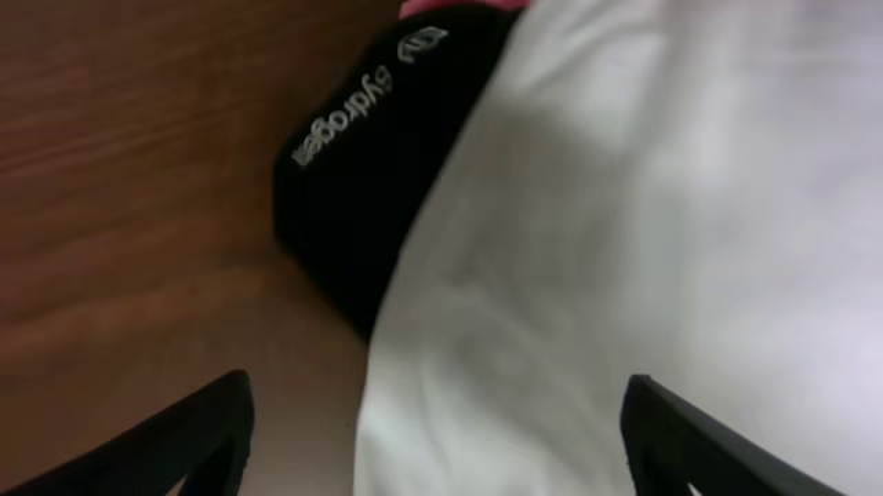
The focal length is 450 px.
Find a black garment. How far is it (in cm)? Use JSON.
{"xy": [360, 163], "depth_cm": 16.2}
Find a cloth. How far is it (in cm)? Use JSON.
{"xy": [645, 239], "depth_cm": 12.3}
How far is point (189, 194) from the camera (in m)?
0.191
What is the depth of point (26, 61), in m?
0.190
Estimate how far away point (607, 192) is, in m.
0.126
